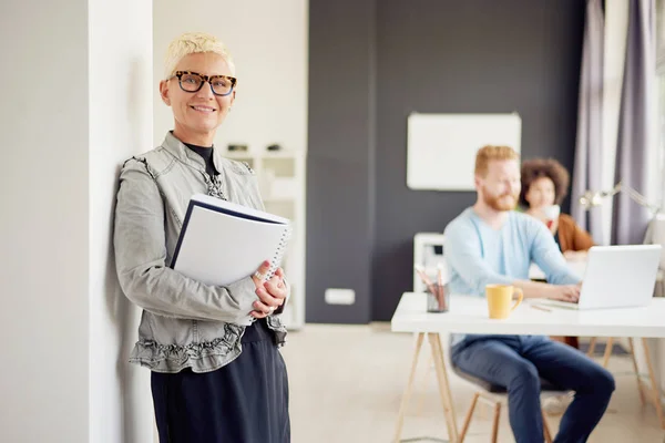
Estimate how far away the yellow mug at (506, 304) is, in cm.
267.6
